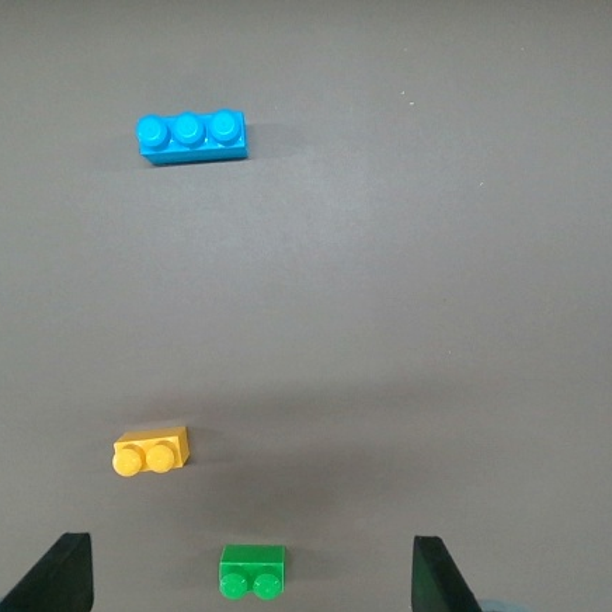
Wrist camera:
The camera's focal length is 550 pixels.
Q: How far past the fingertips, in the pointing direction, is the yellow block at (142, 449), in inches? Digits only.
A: 13.4
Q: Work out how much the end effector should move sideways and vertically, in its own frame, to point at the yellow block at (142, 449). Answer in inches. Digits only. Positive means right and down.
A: -5.0, 2.7
